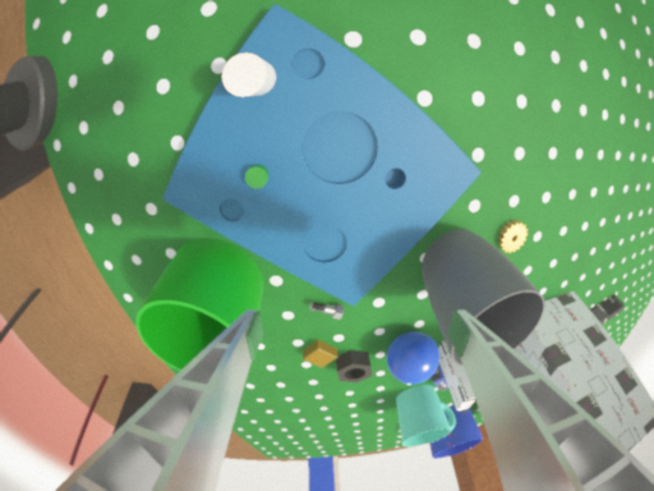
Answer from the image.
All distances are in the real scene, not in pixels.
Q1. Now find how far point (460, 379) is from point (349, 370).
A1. 13.1 centimeters

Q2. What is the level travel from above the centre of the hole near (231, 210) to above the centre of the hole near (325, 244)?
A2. 7.2 centimeters

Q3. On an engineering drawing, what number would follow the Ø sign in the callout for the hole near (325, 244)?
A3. 3.3 centimeters

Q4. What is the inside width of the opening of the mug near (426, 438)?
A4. 7.0 centimeters

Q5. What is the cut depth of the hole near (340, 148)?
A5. 0.4 centimeters

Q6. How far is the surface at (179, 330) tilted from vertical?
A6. 0 deg

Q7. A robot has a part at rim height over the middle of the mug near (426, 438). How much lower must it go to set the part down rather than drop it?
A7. 7.3 centimeters

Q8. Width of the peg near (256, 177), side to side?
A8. 1.5 centimeters

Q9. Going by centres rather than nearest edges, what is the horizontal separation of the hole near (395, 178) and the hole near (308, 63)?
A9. 9.4 centimeters

